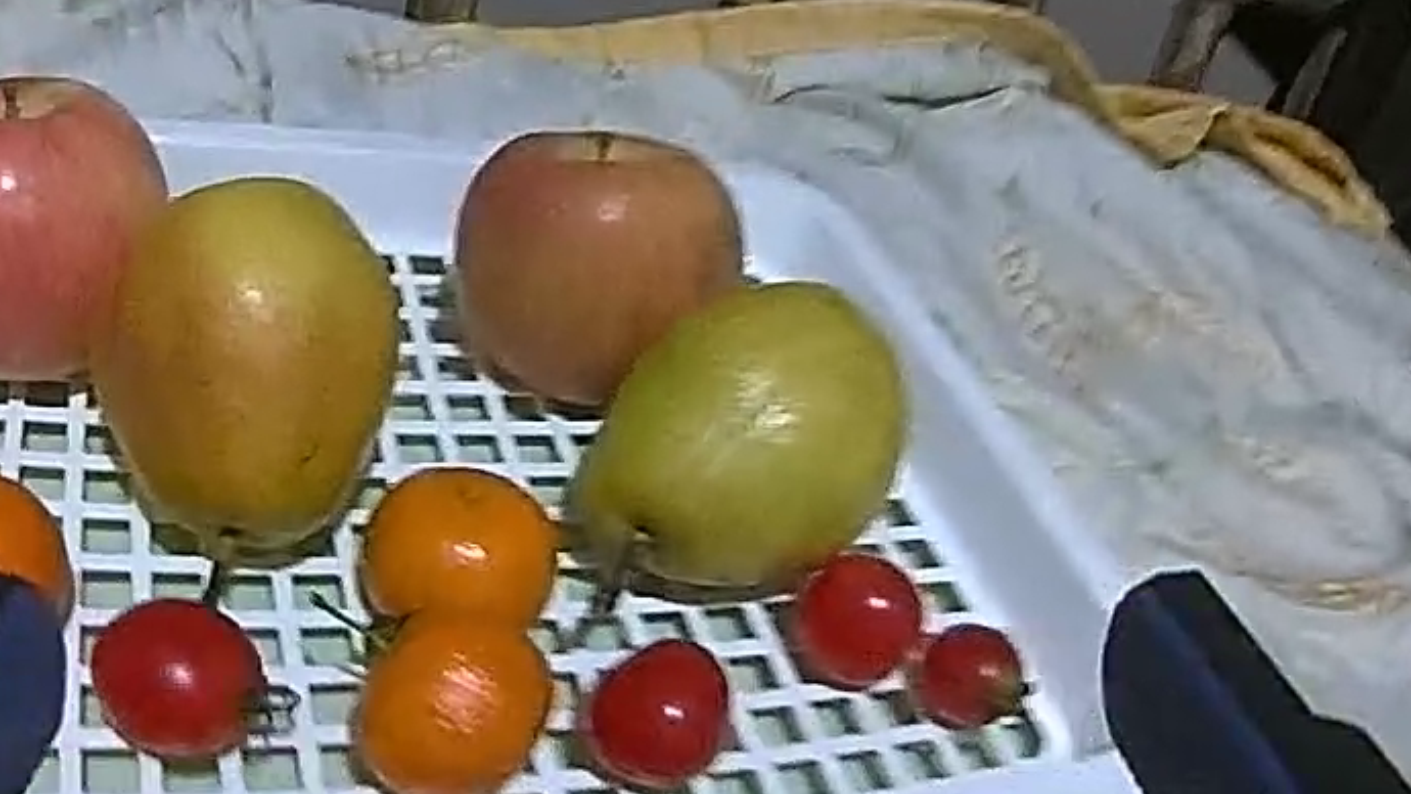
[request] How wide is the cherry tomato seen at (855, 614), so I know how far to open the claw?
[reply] 31 millimetres
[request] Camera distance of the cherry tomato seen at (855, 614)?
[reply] 265 millimetres
